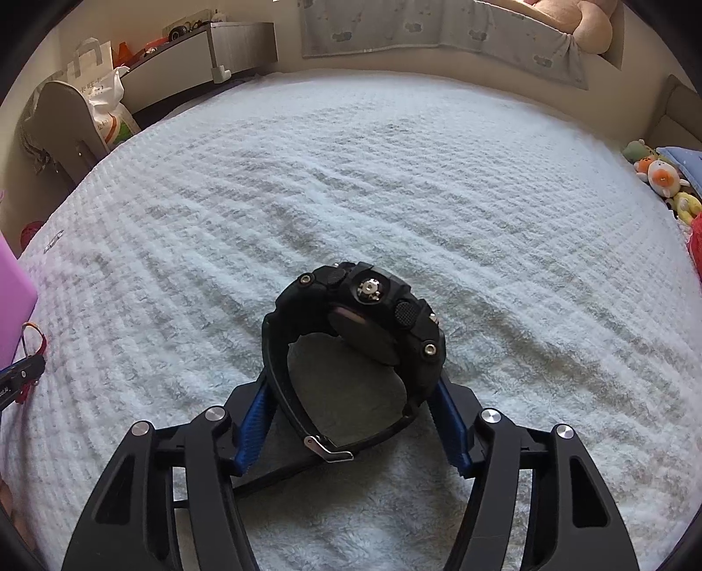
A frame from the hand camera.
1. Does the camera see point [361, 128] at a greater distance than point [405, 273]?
Yes
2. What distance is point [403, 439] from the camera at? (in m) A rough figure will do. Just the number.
0.10
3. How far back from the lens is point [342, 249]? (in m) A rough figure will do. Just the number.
0.16
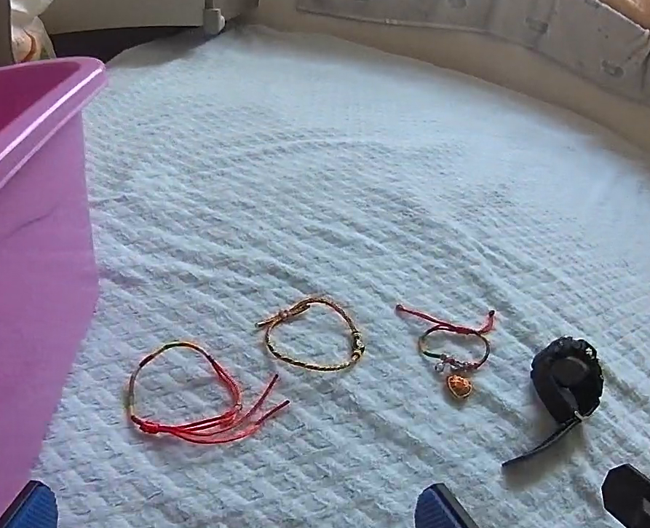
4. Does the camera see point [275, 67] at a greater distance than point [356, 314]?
Yes
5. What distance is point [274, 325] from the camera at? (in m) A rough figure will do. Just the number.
0.33
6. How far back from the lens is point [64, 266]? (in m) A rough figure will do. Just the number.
0.24
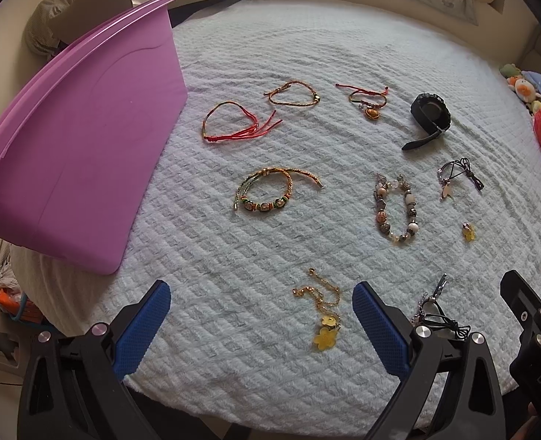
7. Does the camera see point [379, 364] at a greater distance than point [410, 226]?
No
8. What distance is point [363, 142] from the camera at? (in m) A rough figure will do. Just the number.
0.25
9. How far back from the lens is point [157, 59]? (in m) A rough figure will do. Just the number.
0.19
